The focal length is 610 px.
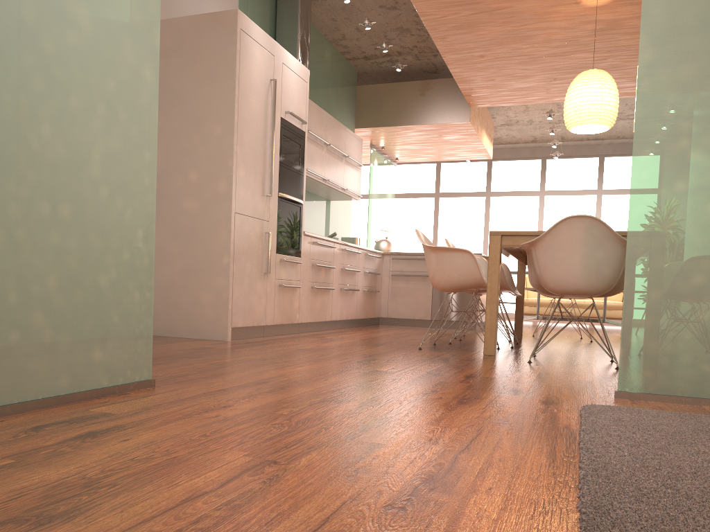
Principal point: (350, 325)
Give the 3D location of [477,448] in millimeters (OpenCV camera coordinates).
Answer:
(310, 301, 1497)

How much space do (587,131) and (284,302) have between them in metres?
2.88

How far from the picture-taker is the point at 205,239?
4.32 meters

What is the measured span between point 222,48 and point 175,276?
1611 millimetres

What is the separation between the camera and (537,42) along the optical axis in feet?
18.8

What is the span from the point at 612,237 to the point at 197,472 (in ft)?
9.74

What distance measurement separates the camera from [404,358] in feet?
11.8

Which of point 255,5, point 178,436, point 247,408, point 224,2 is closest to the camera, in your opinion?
point 178,436

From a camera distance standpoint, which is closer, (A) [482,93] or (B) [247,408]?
(B) [247,408]

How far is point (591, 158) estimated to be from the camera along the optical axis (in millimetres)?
11382

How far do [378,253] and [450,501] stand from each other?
632 centimetres

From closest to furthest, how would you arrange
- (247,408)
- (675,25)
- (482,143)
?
(247,408), (675,25), (482,143)

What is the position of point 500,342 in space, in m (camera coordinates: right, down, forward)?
(1.29, 0.15, 5.28)

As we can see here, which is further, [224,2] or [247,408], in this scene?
[224,2]

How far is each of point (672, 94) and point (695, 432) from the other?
1339mm

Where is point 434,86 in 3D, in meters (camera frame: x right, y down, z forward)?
(1.09, -3.11, 7.94)

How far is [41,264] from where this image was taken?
1736 millimetres

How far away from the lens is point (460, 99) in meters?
7.83

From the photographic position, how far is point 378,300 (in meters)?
7.44

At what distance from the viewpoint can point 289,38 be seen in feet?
19.7

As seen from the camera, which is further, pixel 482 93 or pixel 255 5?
pixel 482 93

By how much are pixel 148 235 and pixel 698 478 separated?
5.90 feet

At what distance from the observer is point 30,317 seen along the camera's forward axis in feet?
5.61
